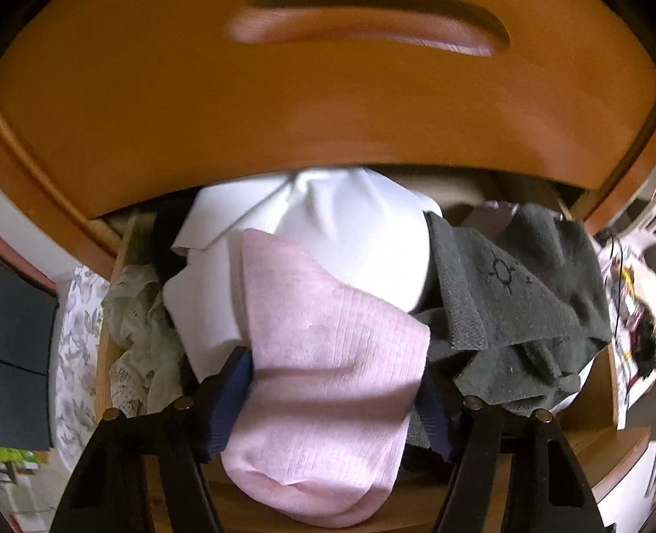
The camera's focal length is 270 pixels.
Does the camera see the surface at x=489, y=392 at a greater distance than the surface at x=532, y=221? No.
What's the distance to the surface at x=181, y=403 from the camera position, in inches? 2.7 inches.
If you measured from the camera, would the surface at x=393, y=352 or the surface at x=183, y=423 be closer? The surface at x=183, y=423.
